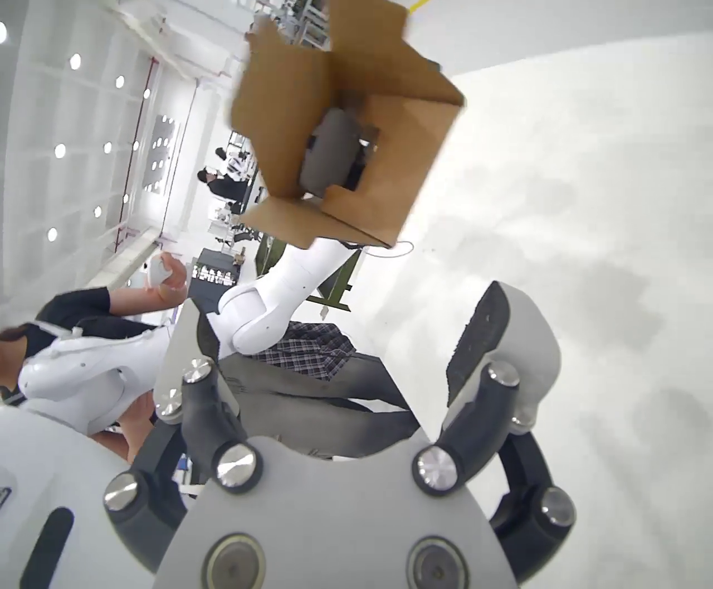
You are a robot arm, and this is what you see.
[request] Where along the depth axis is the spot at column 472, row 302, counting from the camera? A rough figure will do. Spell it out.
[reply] four hundred eleven millimetres
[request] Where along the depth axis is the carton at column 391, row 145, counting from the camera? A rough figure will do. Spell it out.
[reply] one hundred forty-one millimetres
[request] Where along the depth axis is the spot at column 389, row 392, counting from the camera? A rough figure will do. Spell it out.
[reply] eight hundred sixty-seven millimetres
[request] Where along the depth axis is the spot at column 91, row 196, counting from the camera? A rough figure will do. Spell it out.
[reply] four thousand eight hundred nineteen millimetres
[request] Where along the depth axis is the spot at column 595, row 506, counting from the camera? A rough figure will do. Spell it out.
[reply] two hundred twenty-five millimetres
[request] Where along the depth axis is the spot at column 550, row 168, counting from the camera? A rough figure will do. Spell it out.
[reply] three hundred thirty-six millimetres
